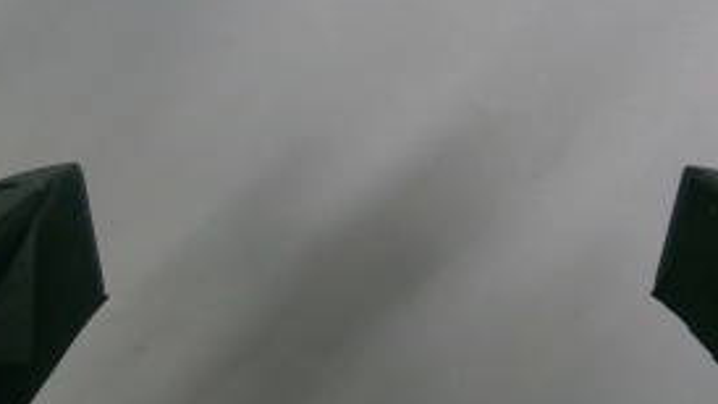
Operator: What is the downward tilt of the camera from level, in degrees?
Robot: Approximately 79°.
